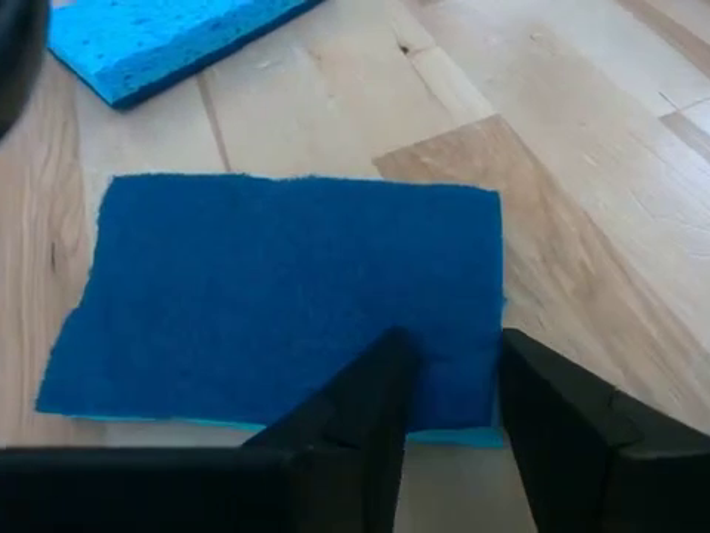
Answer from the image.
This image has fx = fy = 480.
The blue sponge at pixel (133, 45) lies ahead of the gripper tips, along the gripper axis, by 7 centimetres.
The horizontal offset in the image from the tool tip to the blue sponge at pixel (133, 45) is 10 centimetres to the left.
